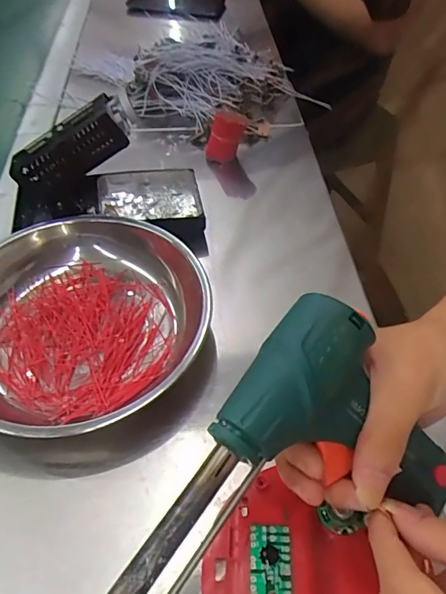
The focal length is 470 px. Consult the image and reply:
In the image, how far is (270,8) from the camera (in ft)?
2.819

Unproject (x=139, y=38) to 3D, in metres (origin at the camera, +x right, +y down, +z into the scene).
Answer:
(-0.137, -0.425, 0.765)

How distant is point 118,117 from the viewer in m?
0.355

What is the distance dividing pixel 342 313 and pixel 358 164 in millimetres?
928

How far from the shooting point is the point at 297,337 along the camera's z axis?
22.4 centimetres

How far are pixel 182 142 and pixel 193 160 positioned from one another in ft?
0.085

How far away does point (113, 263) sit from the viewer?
40.0 centimetres

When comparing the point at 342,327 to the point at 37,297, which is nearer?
the point at 342,327

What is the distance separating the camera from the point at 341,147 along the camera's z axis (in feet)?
3.397

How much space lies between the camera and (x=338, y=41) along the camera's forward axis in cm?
93.7

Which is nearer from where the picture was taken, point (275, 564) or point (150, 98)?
point (275, 564)

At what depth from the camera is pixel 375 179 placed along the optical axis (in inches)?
43.89

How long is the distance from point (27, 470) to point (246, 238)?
427 millimetres

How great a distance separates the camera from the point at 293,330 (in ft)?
0.747

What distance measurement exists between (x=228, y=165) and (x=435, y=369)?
343mm

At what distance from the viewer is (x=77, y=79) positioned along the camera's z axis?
0.619m

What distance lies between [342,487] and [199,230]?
257mm

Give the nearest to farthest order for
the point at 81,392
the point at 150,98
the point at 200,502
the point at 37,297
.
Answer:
1. the point at 200,502
2. the point at 81,392
3. the point at 37,297
4. the point at 150,98

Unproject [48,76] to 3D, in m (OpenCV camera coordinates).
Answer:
(-0.228, -0.288, 0.611)

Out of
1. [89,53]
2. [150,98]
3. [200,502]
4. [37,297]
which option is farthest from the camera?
[89,53]

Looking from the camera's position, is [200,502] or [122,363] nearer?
[200,502]

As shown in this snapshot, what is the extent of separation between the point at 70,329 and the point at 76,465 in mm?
97

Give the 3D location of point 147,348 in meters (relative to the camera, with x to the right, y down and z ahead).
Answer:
(-0.057, 0.039, 0.354)
